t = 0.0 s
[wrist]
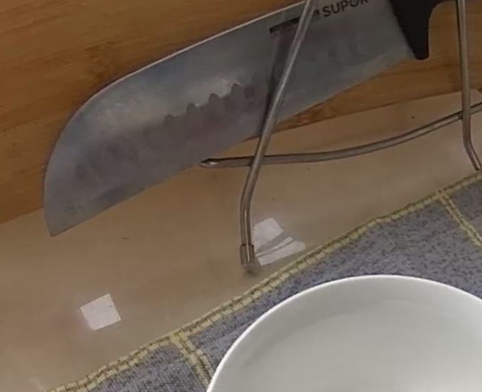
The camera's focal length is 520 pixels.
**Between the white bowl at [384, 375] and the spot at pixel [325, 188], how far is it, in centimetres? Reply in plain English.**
13.2 cm

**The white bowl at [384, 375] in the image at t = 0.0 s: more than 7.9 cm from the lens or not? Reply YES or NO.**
YES

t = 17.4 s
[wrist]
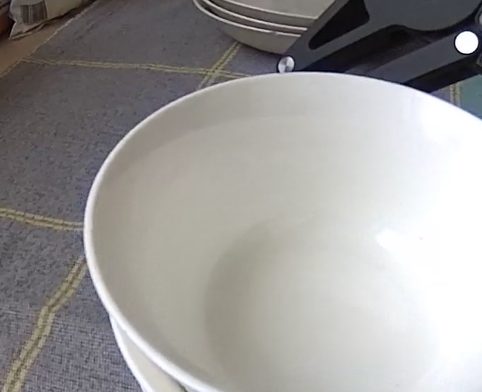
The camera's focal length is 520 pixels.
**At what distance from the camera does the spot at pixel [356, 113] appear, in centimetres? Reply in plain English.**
Estimated at 14.6 cm.

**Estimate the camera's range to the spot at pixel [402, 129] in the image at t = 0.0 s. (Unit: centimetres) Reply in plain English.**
Estimated at 31.5 cm.

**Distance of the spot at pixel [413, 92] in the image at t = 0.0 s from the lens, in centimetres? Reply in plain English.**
Approximately 24.7 cm.

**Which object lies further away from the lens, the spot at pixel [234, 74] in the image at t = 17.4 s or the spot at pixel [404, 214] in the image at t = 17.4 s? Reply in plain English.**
The spot at pixel [234, 74] in the image at t = 17.4 s lies farther out.

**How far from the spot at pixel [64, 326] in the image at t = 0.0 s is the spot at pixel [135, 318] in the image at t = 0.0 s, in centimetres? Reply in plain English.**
Around 3.5 cm, point to point.

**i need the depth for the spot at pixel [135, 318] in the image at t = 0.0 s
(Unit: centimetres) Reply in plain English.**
Looks like 22.9 cm.

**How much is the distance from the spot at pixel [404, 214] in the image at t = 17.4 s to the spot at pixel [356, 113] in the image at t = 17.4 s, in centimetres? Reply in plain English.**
roughly 3.3 cm

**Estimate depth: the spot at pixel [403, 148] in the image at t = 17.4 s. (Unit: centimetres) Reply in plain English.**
Roughly 14.4 cm from the viewpoint.

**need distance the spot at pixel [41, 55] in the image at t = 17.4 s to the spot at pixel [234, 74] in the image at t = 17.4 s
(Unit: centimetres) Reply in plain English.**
16.3 cm or so.

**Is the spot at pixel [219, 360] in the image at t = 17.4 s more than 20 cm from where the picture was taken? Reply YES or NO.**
NO

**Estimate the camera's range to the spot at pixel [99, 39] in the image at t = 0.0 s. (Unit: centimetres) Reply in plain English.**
That's 19.3 cm.

